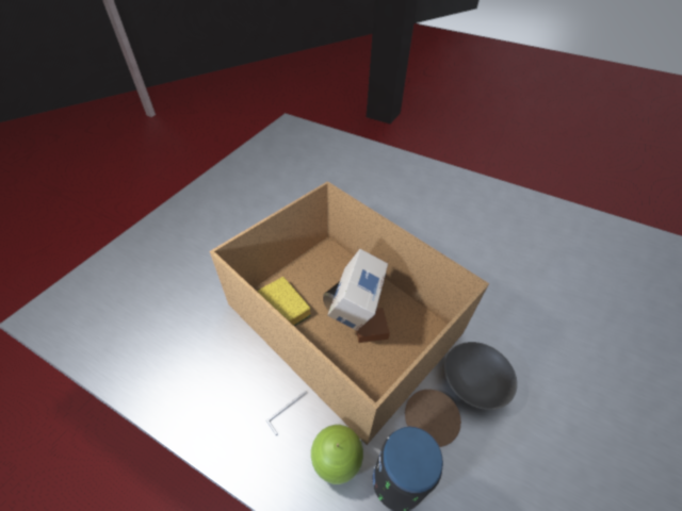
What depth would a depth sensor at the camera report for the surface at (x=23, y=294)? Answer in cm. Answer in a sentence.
Relative to the camera, the surface at (x=23, y=294) sits at a depth of 174.0 centimeters.
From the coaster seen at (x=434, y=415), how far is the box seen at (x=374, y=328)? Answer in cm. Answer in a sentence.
The distance from the coaster seen at (x=434, y=415) to the box seen at (x=374, y=328) is 18.9 centimeters.
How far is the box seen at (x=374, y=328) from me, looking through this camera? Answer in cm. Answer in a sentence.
The box seen at (x=374, y=328) is at a depth of 74.5 centimeters.
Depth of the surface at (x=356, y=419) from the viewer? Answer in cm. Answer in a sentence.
The depth of the surface at (x=356, y=419) is 59.1 centimeters.
